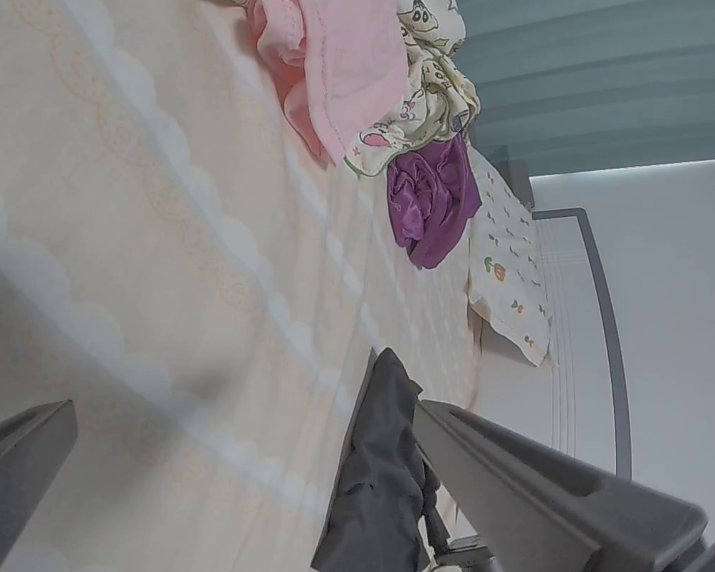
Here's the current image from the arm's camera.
What's the z-distance of the spot at pixel [18, 343] from the camera? Use inches. Format: JSON
Answer:
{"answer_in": 3.0}
Work out which of the spot at pixel [498, 223] and the spot at pixel [352, 451] is closer to the camera. Format: JSON
Answer:
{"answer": "spot at pixel [352, 451]"}
Say the depth of the spot at pixel [28, 311]. Use inches. Format: JSON
Answer:
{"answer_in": 3.1}
So how far away from us is the spot at pixel [229, 39] in this picture? Use inches. Format: JSON
Answer:
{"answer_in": 6.3}
Tell me: the spot at pixel [186, 406] or the spot at pixel [421, 4], which is nearer the camera? Format: JSON
Answer:
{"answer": "spot at pixel [186, 406]"}
